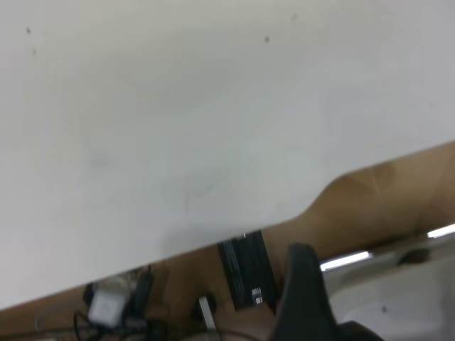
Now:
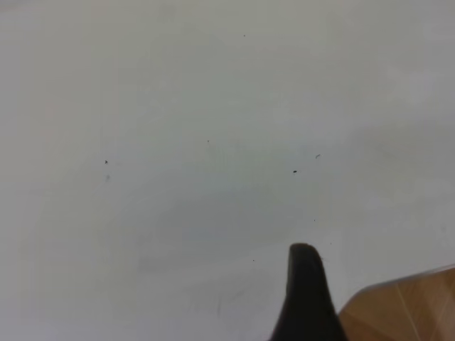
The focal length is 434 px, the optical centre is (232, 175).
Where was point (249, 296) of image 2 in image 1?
[218, 190]
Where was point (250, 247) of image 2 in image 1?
[218, 136]
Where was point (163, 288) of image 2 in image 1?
[123, 186]
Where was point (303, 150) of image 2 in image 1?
[277, 11]
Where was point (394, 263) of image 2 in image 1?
[373, 147]
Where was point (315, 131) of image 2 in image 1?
out of view
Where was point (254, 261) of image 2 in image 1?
[222, 151]
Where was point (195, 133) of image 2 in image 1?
out of view
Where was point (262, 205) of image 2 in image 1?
[230, 85]
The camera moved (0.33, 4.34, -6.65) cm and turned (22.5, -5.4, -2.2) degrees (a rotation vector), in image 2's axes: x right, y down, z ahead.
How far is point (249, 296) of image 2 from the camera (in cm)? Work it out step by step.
In image 1: (218, 190)
Lens distortion: small
Corrected for the turn = (218, 190) rotated by (-22.5, 5.4, 2.2) degrees = (256, 373)
Parallax in y = 373 - 296 = 77 px
Pixels from centre = 373 - 175 = 198 px
Depth = (focal length * move down - pixels from centre * move ahead) / parallax = (434 * 4.34 - 198 * (-6.65)) / 77 = (1883.56 - (-1316.7)) / 77 = 3200.26 / 77 = 41.6 cm
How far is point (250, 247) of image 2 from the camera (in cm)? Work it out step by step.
In image 1: (218, 136)
Lens distortion: small
Corrected for the turn = (218, 136) rotated by (-22.5, 5.4, 2.2) degrees = (258, 311)
Parallax in y = 311 - 247 = 64 px
Pixels from centre = 311 - 175 = 136 px
Depth = (focal length * move down - pixels from centre * move ahead) / parallax = (434 * 4.34 - 136 * (-6.65)) / 64 = (1883.56 - (-904.4)) / 64 = 2787.96 / 64 = 43.6 cm
